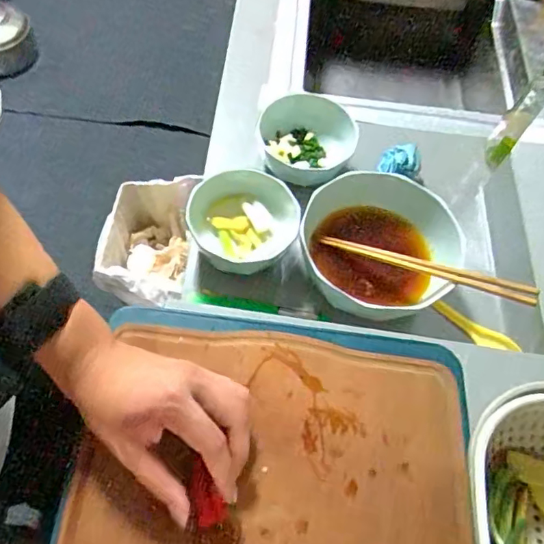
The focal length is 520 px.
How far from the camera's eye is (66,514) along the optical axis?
363mm

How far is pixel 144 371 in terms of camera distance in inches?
14.00

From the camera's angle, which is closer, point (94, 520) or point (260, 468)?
point (94, 520)

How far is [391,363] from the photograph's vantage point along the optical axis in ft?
1.478

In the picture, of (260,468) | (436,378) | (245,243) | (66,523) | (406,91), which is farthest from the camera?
(406,91)

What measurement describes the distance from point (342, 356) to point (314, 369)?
2.8 centimetres

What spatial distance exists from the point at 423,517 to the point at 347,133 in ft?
1.516

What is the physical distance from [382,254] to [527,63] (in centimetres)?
48.0

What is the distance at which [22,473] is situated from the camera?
360 millimetres

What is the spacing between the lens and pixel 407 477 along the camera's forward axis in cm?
41.6

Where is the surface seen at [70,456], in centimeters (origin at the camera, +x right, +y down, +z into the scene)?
(-14.3, 13.0, 36.6)

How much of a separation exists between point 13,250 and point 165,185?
400mm

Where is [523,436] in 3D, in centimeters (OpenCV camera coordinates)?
(19.1, 12.5, 42.1)

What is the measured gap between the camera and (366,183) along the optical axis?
617 mm

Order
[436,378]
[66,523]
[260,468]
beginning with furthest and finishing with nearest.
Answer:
[436,378]
[260,468]
[66,523]

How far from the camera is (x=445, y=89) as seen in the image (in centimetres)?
102.5

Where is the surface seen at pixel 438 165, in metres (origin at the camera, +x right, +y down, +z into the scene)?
(0.244, -0.158, 0.785)

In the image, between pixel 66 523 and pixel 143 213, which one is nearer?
pixel 66 523

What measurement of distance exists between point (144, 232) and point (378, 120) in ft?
1.243

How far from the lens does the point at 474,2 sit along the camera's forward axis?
40.01 inches

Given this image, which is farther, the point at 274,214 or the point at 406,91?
the point at 406,91

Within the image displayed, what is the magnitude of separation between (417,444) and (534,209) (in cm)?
59.8

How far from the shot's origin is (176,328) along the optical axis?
1.444ft
